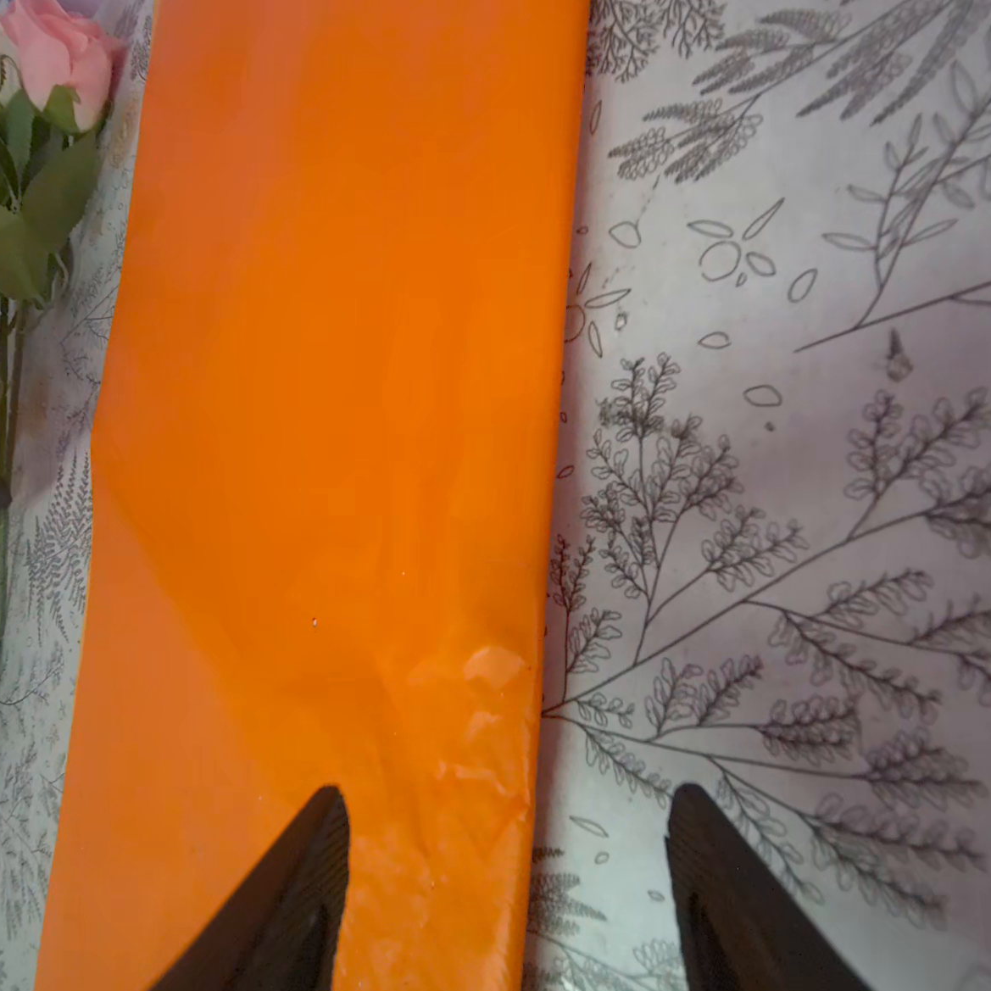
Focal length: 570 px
What forward distance along the gripper's pointing direction separates the fingertips from the paper at 321,442? Around 11.5 centimetres.
Is the paper at 321,442 leftward or rightward of the gripper? Left.
